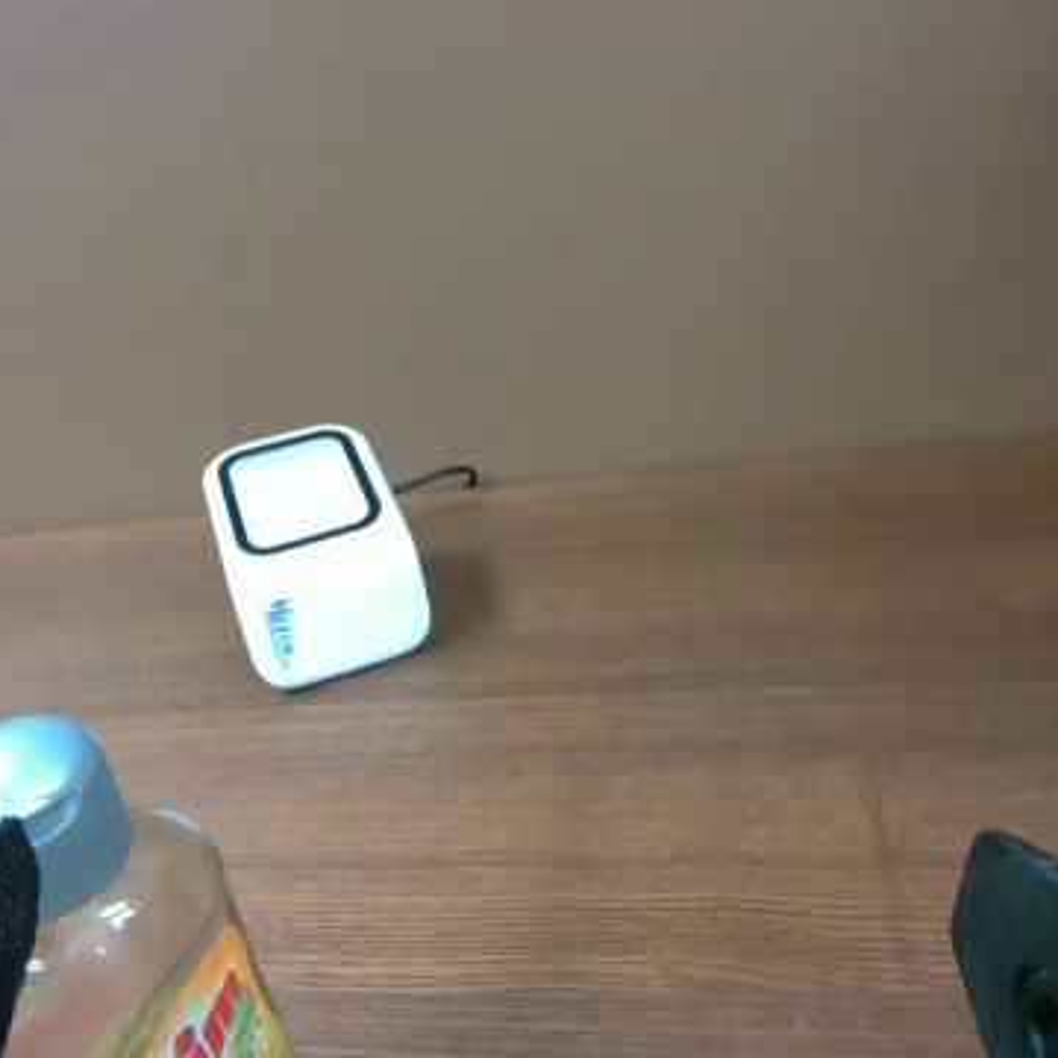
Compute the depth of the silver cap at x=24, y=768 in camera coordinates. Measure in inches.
6.3 in
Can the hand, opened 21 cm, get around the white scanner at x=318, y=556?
yes
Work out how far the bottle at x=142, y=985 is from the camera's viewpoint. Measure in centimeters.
16.9 cm
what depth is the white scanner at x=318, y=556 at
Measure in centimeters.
45.1 cm
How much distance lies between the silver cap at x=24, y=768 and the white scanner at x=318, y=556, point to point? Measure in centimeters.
29.3 cm
